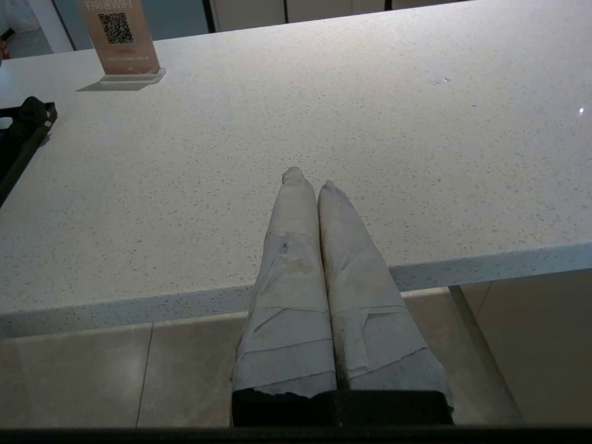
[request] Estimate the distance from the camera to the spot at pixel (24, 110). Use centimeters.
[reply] About 47.2 cm.
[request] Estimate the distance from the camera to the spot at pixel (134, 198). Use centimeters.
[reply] About 37.6 cm.
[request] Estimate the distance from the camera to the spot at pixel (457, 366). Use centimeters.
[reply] About 115.5 cm.
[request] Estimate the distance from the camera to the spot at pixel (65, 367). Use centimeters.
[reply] About 120.0 cm.
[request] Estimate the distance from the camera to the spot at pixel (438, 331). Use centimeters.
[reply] About 122.8 cm.
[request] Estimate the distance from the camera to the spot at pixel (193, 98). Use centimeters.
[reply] About 51.6 cm.
